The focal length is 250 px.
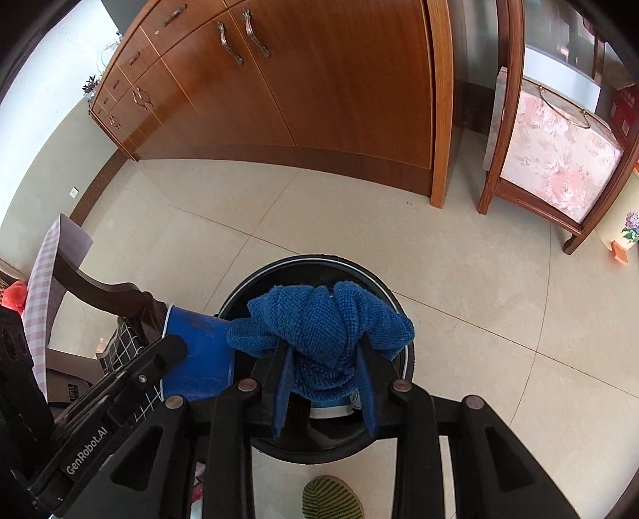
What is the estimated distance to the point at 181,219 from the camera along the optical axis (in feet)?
2.746

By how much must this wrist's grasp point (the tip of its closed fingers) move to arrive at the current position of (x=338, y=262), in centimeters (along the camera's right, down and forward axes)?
(1.8, -5.1, 15.6)

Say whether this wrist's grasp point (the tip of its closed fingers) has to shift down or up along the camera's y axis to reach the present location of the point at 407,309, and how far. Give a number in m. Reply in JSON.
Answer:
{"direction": "down", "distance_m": 0.033}

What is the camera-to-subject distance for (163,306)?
2.105ft

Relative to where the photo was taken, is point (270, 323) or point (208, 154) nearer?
point (270, 323)

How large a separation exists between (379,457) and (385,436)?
434 mm

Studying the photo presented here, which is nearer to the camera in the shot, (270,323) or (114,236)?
(270,323)

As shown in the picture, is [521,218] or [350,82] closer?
[350,82]

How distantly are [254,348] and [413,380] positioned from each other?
1.293 ft

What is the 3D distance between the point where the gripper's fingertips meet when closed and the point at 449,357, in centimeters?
39.6

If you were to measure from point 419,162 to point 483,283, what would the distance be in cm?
30.2

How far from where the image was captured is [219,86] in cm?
49.5

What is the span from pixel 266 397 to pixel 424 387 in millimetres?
430

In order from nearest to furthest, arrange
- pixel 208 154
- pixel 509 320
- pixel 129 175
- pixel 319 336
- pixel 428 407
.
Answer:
pixel 428 407, pixel 319 336, pixel 509 320, pixel 208 154, pixel 129 175

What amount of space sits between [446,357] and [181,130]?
48.91 inches

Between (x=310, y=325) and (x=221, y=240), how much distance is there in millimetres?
690

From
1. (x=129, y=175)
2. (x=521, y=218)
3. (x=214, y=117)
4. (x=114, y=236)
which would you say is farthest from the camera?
(x=129, y=175)

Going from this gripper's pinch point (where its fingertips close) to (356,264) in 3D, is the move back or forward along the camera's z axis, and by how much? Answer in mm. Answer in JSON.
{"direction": "forward", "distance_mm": 150}

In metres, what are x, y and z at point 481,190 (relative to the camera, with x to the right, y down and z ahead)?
(0.433, -0.231, 0.538)

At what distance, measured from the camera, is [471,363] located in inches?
15.50

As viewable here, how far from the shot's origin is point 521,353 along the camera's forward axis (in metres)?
0.361

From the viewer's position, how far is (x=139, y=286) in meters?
0.763

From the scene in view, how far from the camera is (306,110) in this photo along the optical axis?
1.606 feet

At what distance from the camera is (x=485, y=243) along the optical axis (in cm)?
47.9

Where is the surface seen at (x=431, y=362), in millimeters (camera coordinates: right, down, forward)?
(211, 168, 419)

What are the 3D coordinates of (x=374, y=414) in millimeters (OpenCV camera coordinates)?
(17, 44, 68)

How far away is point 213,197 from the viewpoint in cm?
82.5
